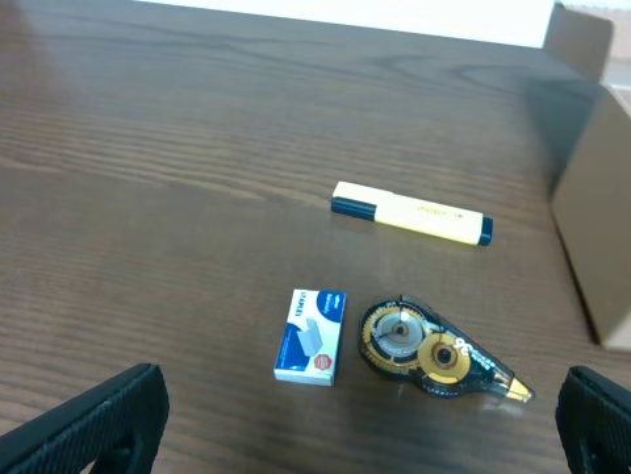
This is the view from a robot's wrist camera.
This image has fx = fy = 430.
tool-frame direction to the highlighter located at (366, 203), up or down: down
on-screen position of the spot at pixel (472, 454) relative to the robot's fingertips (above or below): below
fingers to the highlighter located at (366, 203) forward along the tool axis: 21.7 cm
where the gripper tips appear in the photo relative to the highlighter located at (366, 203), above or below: below
